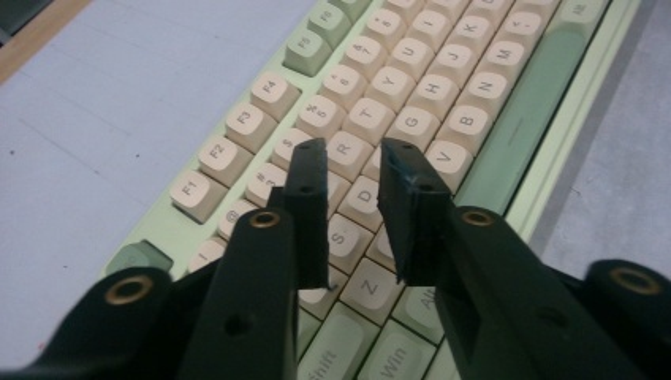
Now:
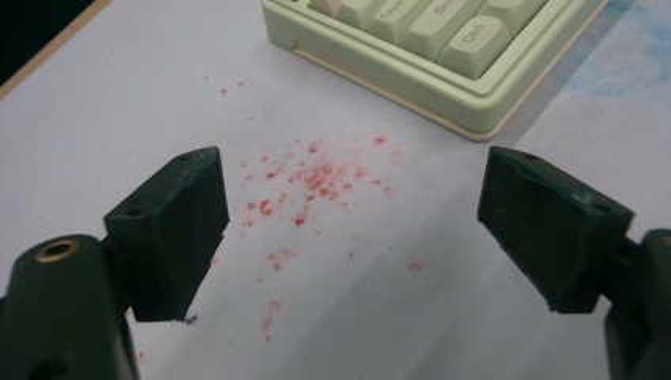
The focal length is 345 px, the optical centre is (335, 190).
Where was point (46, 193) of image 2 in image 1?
out of view
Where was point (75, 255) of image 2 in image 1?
on the gripper
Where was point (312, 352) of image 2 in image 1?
out of view
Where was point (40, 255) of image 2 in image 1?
on the gripper
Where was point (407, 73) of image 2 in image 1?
out of view
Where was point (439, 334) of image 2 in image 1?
out of view
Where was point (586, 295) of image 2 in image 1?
on the gripper
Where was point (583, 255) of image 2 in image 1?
on the gripper
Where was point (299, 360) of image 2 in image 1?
out of view
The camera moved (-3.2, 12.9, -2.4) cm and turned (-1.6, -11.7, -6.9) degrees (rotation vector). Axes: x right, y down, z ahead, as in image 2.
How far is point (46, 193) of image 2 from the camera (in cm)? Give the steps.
Same point in image 1: out of view, so can't triangulate
Depth ~ 22.5 cm
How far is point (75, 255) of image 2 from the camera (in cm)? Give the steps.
Same point in image 1: it moves with the camera, so can't triangulate
Depth ~ 6.5 cm
